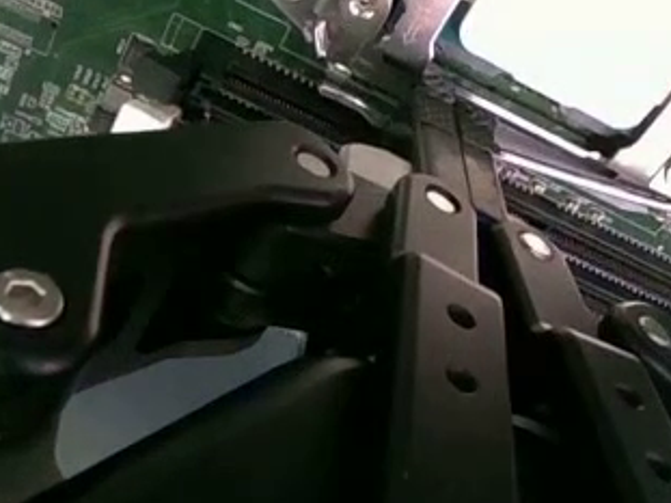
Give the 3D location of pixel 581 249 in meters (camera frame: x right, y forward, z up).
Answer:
(0.050, 0.174, 0.001)

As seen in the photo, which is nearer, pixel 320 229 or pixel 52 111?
pixel 320 229

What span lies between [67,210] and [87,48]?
0.08 metres

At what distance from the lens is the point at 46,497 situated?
6.7 cm

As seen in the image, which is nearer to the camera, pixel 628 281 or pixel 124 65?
pixel 124 65

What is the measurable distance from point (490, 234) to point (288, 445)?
0.186ft

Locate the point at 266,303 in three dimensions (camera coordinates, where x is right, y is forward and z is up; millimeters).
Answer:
(-9, 108, -6)

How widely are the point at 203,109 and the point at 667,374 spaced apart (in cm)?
8.8

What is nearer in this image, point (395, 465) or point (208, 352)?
point (395, 465)

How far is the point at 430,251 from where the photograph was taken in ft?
0.34

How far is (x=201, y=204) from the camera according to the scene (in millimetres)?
95

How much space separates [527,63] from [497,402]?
80 mm

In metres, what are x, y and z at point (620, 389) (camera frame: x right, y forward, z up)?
(0.031, 0.093, -0.015)

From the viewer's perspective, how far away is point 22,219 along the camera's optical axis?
3.20 inches

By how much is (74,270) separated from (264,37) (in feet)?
0.28

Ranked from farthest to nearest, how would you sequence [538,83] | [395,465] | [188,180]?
[538,83] > [188,180] > [395,465]

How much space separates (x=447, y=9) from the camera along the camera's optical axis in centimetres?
14.0

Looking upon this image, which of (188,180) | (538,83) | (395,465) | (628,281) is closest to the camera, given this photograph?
(395,465)

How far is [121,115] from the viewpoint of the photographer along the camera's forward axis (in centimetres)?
14.3

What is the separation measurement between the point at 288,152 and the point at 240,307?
21 millimetres

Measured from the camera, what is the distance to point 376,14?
0.14 meters

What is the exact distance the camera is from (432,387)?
0.261 ft

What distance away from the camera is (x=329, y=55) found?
150 millimetres
